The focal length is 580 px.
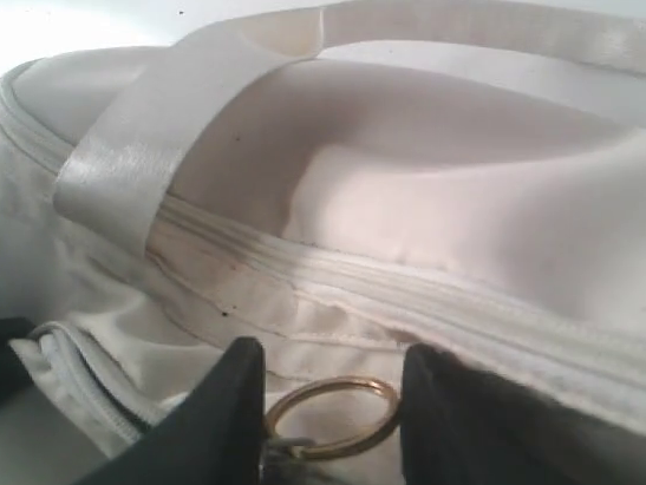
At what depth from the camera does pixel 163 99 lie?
0.193 metres

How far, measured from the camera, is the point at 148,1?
43.2 cm

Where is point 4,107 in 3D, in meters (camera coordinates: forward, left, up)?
(0.205, 0.110, 0.047)

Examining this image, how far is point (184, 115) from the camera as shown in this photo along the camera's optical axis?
188 millimetres

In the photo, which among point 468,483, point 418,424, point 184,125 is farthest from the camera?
point 184,125

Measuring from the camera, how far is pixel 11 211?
0.726 feet

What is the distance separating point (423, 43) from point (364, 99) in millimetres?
96

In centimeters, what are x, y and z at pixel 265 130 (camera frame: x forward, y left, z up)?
(19.2, 1.9, 3.7)

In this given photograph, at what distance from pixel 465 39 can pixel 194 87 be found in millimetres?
127

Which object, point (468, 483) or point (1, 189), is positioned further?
point (1, 189)

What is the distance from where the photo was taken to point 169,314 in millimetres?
202

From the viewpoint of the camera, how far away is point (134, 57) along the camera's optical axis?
0.705 feet

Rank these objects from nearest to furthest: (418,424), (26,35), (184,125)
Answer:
(418,424) → (184,125) → (26,35)

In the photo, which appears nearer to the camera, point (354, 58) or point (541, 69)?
point (541, 69)

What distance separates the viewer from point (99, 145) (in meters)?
0.192

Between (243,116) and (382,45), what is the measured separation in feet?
0.393

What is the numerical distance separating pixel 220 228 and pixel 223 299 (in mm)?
23

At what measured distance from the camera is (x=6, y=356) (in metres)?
0.207

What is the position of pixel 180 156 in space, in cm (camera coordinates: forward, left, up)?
(18.2, 4.4, 2.7)

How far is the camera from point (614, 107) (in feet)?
0.690

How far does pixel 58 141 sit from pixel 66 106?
0.042 feet

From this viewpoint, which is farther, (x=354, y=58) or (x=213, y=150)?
(x=354, y=58)
